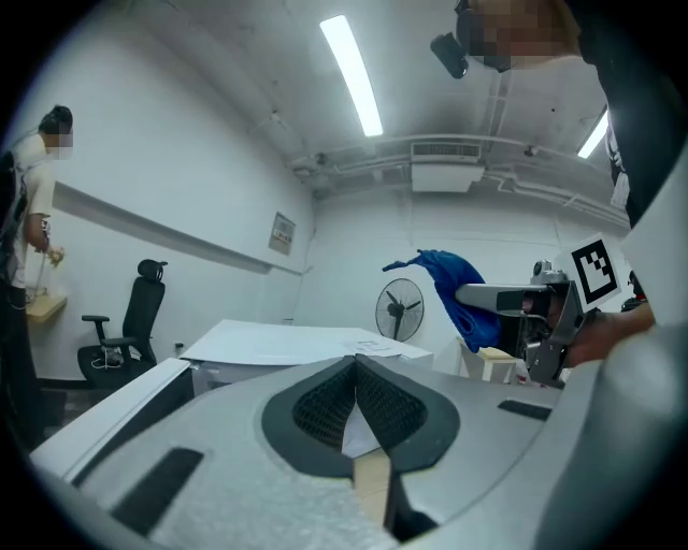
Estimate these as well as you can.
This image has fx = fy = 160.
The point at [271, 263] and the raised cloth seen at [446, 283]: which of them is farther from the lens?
The point at [271, 263].
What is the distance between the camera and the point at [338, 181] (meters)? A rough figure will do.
2.71 m.
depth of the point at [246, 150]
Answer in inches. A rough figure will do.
61 in.
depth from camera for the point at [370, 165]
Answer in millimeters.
2220 mm.
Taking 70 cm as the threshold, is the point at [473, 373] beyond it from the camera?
Yes.
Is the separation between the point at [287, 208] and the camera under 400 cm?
Yes.
